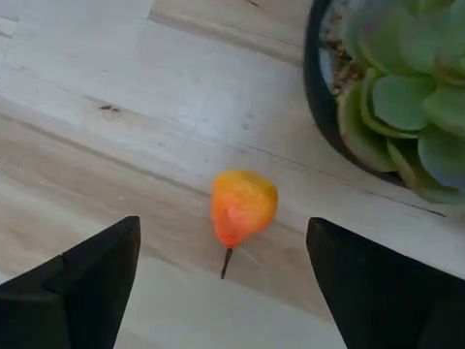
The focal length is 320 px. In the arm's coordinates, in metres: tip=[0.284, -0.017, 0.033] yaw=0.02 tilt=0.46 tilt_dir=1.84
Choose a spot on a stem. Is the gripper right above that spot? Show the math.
Stem: at (227, 260)
Going straight down, the gripper lands at: (228, 225)
Error right in the image ≈ -0.001 m
Error up in the image ≈ -0.019 m
Image right, in the arm's axes = (cos(yaw), sin(yaw)) = (cos(0.02), sin(0.02)) = (1.000, 0.020)
Image up, in the arm's axes = (-sin(yaw), cos(yaw)) = (-0.020, 1.000)
Move = error right * image right + error up * image up = -0.001 * (1.000, 0.020) + (-0.019) * (-0.020, 1.000) = (-0.001, -0.019) m
New position = tip + move = (0.284, -0.017) + (-0.001, -0.019) = (0.283, -0.036) m
Distance to move = sqrt((-0.001)^2 + (-0.019)^2) = 0.019 m
Lined up (within 0.02 m)? 0.019 < 0.02, so yes
